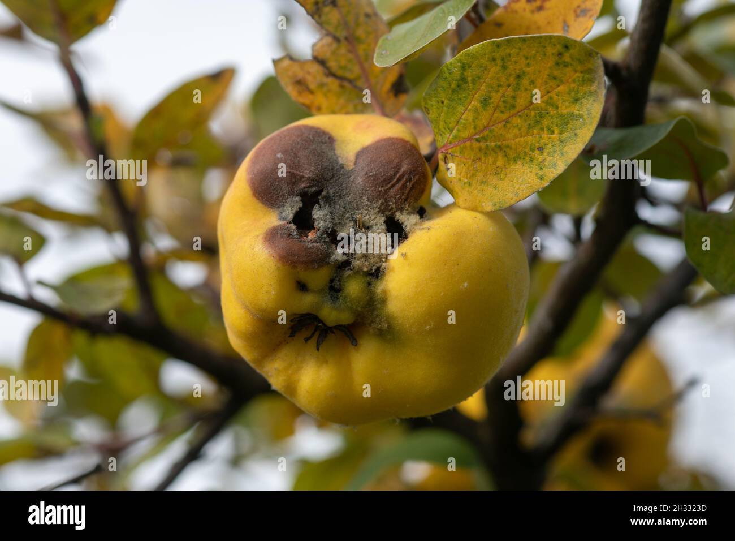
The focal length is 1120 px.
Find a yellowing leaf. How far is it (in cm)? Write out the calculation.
Location: (513, 116)
Edges: (441, 184), (588, 46)
Span in the image = √((588 − 441)² + (184 − 46)²) = 202 px
Actual span ≈ 5.5 cm
Distance from the camera = focal length × actual span ÷ span in the image = 1120 × 5.5 ÷ 202 = 30.5 cm
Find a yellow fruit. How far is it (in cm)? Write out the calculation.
Location: (372, 293)
Edges: (245, 161), (478, 386)
Span in the image = √((478 − 245)² + (386 − 161)²) = 324 px
Actual span ≈ 9.0 cm
Distance from the camera = focal length × actual span ÷ span in the image = 1120 × 9.0 ÷ 324 = 31.1 cm
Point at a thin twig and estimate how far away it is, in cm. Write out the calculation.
Location: (111, 183)
Edges: (51, 2), (155, 322)
Span in the image = √((155 − 51)² + (322 − 2)²) = 336 px
Actual span ≈ 13.4 cm
Distance from the camera = focal length × actual span ÷ span in the image = 1120 × 13.4 ÷ 336 = 44.7 cm
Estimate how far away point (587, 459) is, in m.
0.598
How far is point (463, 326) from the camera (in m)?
0.302
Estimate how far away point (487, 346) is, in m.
0.308
